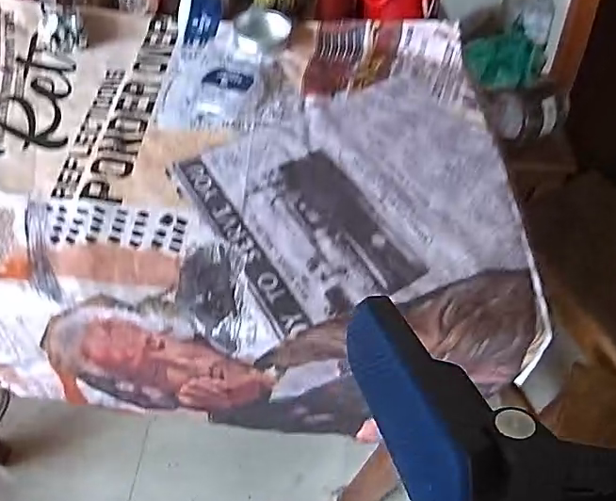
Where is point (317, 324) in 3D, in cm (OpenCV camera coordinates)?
(0.8, 5.4, 42.6)

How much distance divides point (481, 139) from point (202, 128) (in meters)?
0.290

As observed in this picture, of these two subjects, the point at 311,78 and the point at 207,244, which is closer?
the point at 207,244

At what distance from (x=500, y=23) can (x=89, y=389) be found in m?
0.967

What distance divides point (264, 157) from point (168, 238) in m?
0.129

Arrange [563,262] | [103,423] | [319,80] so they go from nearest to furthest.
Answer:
1. [319,80]
2. [563,262]
3. [103,423]

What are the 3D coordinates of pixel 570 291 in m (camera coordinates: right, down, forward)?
(0.405, 0.074, 0.824)

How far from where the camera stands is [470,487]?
0.079m

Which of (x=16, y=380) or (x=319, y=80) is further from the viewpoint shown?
(x=319, y=80)

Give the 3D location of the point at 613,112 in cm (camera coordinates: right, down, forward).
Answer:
(111.8, -42.0, 182.9)

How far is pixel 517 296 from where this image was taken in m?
0.456

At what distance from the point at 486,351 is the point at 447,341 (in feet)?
0.124

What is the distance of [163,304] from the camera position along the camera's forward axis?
424 millimetres

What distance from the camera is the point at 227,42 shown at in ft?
2.177

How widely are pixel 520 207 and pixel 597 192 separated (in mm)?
541

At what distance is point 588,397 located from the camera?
715 millimetres

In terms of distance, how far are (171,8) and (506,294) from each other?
1.793ft

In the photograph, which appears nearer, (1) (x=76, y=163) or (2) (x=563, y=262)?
(1) (x=76, y=163)

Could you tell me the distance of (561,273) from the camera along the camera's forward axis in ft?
2.764

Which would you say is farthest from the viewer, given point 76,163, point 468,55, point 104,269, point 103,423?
point 103,423

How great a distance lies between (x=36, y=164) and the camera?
0.505 m

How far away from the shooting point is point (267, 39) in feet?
2.214

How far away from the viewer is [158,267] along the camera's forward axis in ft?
1.465
